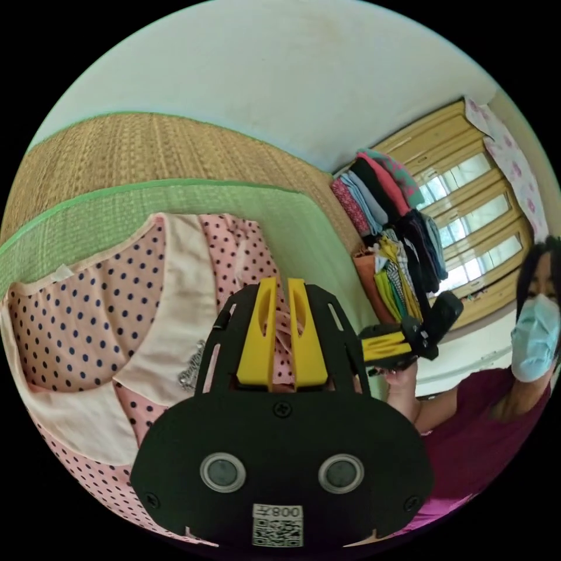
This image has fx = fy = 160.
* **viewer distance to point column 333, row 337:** 8.0 centimeters
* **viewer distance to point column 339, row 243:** 63.1 centimeters
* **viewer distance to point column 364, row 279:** 62.8 centimeters
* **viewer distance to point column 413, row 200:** 65.9 centimeters
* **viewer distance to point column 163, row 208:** 20.7 centimeters
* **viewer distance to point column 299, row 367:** 6.8 centimeters
